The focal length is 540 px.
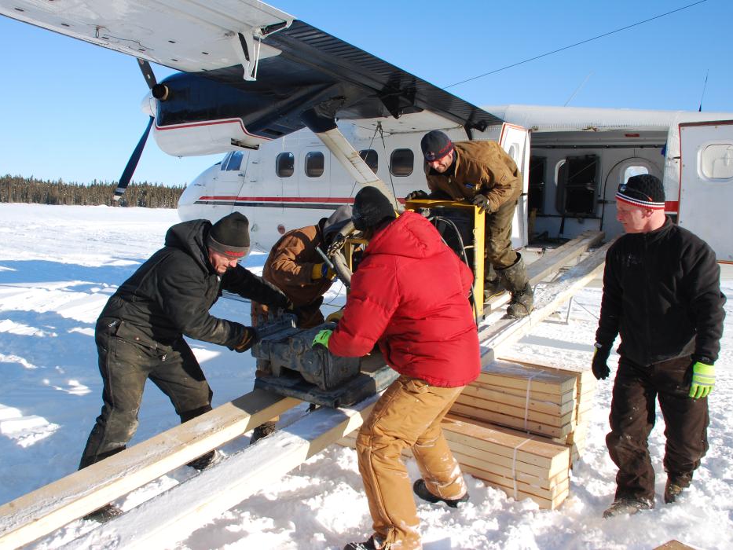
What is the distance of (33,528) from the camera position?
2.35 m

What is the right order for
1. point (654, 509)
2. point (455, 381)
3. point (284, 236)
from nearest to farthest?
1. point (455, 381)
2. point (654, 509)
3. point (284, 236)

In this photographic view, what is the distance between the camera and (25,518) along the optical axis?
7.81ft

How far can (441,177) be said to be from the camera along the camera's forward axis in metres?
5.13

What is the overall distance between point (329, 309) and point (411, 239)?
23.7 feet

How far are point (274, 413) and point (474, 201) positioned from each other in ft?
8.28

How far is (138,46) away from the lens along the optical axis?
16.7ft

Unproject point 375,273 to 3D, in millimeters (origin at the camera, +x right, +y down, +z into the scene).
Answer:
(44, -6, 2773)

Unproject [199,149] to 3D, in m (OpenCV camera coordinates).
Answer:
(-2.27, -1.70, 7.41)

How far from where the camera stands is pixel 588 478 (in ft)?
12.6

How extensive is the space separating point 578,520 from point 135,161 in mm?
8273

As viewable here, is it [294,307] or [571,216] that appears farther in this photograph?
[571,216]

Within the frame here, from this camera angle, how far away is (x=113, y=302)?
3543 mm

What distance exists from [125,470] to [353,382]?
1.41 m

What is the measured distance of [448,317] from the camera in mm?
2902

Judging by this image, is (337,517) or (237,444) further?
(237,444)

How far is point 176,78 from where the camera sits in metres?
7.25

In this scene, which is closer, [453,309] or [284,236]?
[453,309]

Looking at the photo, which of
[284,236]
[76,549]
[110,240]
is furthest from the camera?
[110,240]

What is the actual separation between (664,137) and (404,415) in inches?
330

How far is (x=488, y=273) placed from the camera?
5.86 metres

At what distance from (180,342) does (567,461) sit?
2752 mm

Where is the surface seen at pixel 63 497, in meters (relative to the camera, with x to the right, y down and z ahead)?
(-1.41, 1.04, 2.55)
